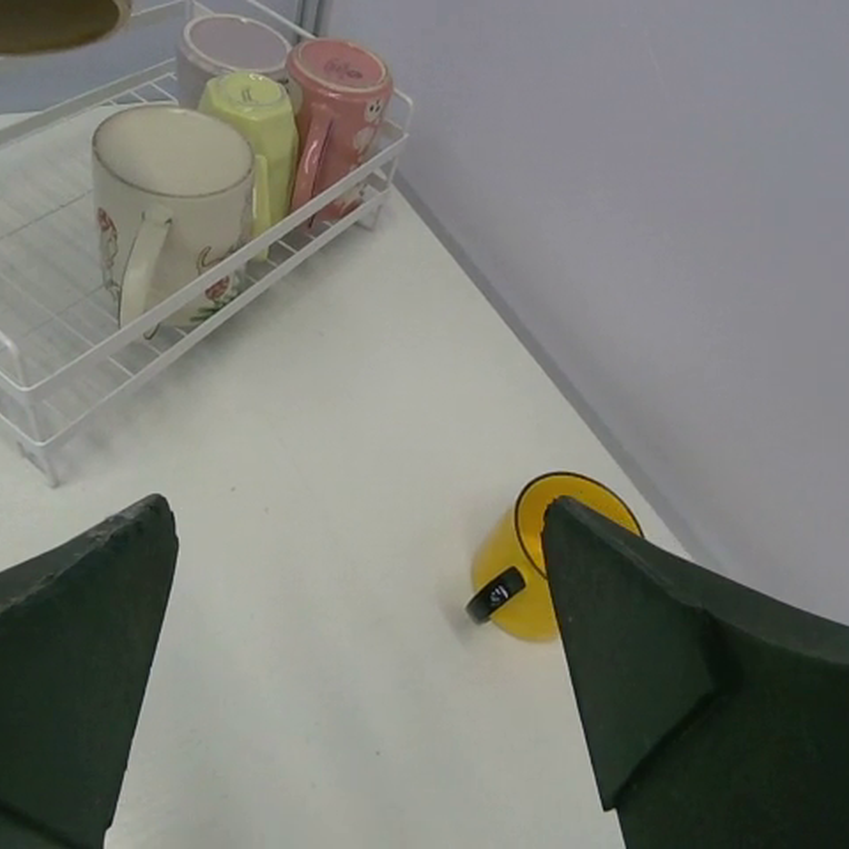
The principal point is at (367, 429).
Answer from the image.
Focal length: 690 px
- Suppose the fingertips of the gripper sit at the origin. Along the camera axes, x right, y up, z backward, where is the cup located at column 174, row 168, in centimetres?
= -11.8, 17.9, -27.5
